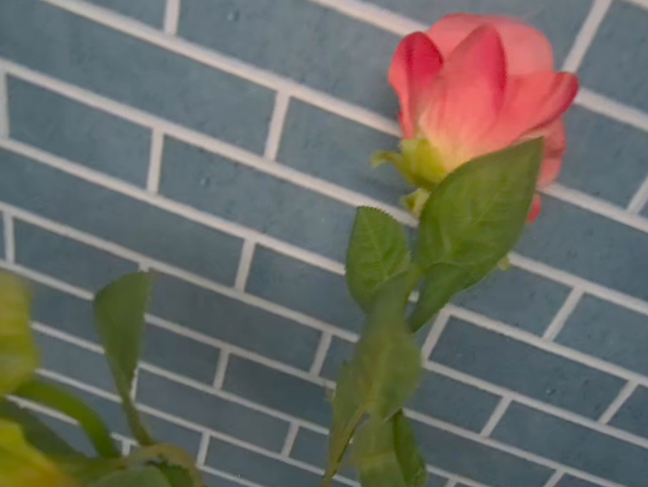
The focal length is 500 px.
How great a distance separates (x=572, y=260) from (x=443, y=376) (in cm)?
10.4

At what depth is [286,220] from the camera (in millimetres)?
304

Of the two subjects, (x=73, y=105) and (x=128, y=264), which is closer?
(x=73, y=105)

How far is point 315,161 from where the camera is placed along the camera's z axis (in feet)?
0.94

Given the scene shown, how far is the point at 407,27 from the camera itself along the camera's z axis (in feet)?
0.85

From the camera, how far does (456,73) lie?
0.21m

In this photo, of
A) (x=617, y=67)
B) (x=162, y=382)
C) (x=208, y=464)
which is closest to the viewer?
(x=617, y=67)

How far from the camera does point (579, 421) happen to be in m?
0.33

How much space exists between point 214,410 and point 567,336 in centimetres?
25.1

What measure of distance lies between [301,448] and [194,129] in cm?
23.0

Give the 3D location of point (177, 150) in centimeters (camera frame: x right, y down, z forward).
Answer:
(-8.4, -4.8, 29.6)

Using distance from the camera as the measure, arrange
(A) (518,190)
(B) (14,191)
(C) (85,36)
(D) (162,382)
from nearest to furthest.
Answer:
(A) (518,190), (C) (85,36), (B) (14,191), (D) (162,382)

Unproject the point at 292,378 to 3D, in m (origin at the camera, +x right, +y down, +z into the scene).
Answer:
(-0.023, 0.091, 0.348)

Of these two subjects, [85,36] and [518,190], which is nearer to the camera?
[518,190]

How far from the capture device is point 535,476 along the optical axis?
35.5cm

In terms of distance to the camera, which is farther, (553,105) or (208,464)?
(208,464)

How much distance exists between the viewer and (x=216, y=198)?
11.97 inches

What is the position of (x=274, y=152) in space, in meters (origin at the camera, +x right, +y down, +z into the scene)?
(-0.028, -0.045, 0.289)

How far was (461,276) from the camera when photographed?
0.21 meters

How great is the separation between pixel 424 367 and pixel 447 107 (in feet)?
0.57

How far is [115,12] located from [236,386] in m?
0.23

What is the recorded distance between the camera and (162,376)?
14.26 inches

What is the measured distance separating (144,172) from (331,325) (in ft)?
0.48
